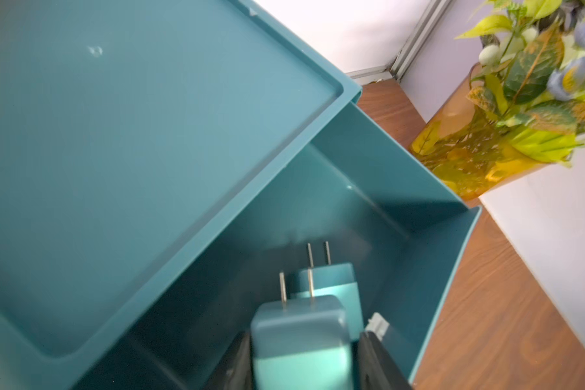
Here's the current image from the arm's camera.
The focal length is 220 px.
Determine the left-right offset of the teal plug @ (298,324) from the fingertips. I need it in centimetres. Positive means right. -0.5
